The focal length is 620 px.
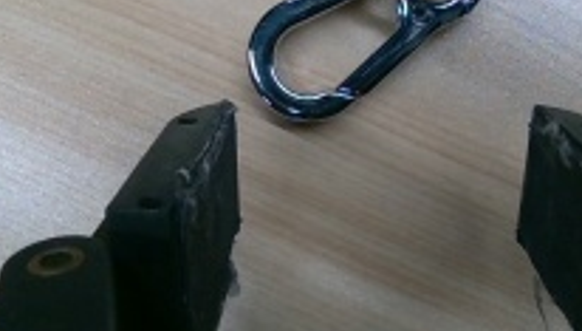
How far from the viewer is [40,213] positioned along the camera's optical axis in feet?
0.409

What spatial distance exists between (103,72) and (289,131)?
39mm

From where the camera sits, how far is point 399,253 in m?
0.118

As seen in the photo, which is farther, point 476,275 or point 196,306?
point 476,275

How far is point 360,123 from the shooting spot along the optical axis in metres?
0.119

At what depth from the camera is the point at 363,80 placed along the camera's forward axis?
4.55 inches

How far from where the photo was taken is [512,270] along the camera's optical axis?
0.117m

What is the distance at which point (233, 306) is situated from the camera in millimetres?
121

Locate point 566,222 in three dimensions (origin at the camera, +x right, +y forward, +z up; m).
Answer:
(0.038, 0.082, -0.008)

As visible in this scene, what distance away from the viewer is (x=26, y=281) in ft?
0.219

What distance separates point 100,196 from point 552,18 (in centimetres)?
9.5

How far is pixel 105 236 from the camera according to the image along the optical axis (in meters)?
0.072

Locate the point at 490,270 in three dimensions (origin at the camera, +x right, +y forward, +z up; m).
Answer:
(0.038, 0.117, -0.020)

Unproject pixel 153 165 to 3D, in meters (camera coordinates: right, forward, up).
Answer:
(-0.017, 0.080, 0.000)

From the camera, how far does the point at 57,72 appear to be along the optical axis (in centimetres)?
12.5

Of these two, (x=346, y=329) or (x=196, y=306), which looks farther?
(x=346, y=329)

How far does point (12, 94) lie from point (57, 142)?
1.4 cm

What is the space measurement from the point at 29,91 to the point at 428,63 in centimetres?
7.9

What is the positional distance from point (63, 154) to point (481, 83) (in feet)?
0.272

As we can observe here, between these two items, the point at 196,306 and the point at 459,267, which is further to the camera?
the point at 459,267
